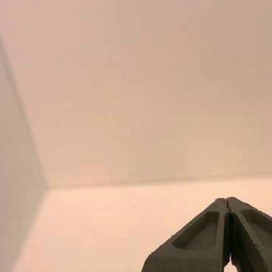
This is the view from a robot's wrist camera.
Input: camera to the plain back wall located at (249, 70) distance pls
Output: Maybe 454 mm.
Input: camera to the spot at pixel (245, 108) distance pls
Output: Maybe 486 mm.
Input: camera to the spot at pixel (118, 44) distance pls
Output: Maybe 448 mm.
Input: camera to the spot at pixel (116, 140) distance pls
Output: Maybe 531 mm.
Input: camera to the spot at pixel (60, 197) distance pls
Output: Maybe 569 mm.
Input: camera to the spot at pixel (103, 57) distance pls
Output: Maybe 460 mm.
Input: How distant is the spot at pixel (103, 57) from the plain back wall located at (249, 70)?
Output: roughly 204 mm
Input: For this image, determine the depth of the spot at pixel (162, 31).
Output: It's roughly 434 mm from the lens.
